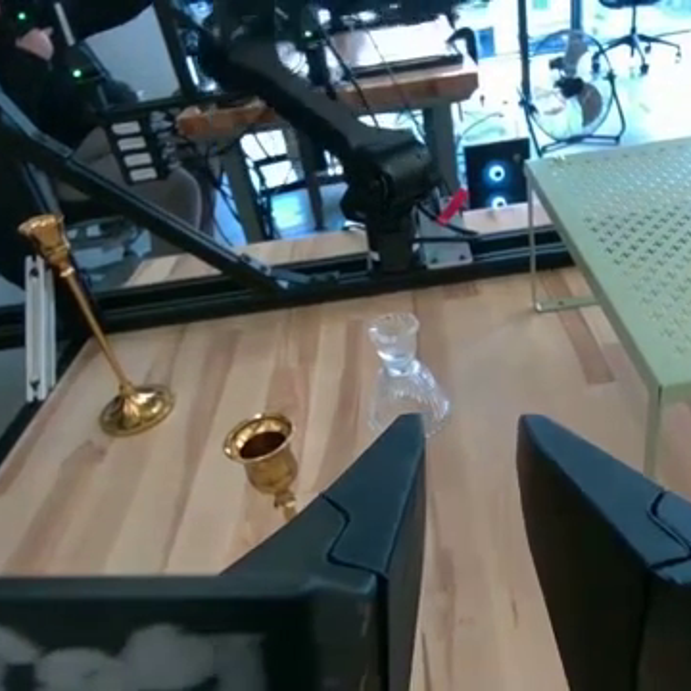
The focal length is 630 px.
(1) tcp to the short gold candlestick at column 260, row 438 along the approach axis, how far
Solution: 16.5 centimetres
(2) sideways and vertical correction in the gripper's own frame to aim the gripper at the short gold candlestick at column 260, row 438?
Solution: Left: 8.8 centimetres, down: 9.1 centimetres
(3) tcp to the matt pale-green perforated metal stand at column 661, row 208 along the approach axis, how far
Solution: 35.2 centimetres
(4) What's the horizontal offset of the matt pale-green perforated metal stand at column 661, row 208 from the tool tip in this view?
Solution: Right: 15.7 centimetres
